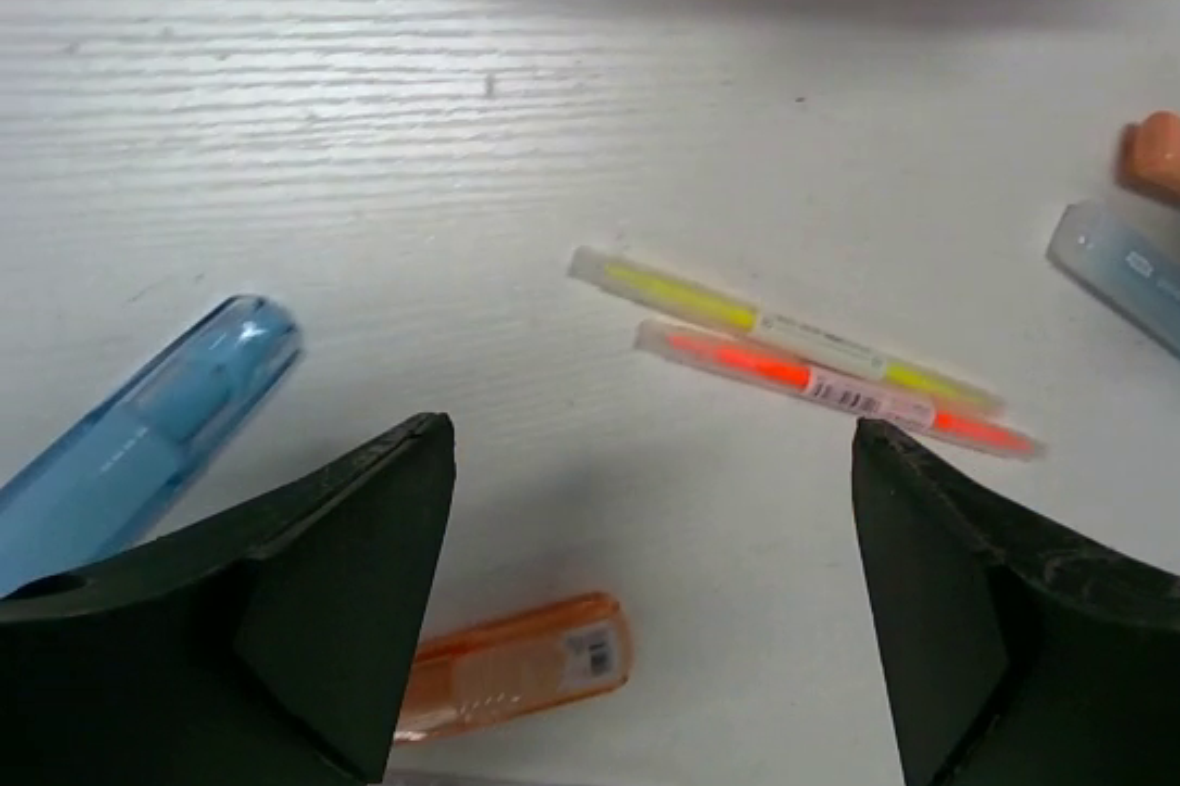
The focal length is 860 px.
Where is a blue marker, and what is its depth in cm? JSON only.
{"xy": [109, 478], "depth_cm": 18.3}
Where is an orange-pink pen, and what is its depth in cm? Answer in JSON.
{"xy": [735, 359], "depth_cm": 24.9}
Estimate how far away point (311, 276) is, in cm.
20.6
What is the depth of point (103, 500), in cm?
18.3
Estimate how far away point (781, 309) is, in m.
0.256
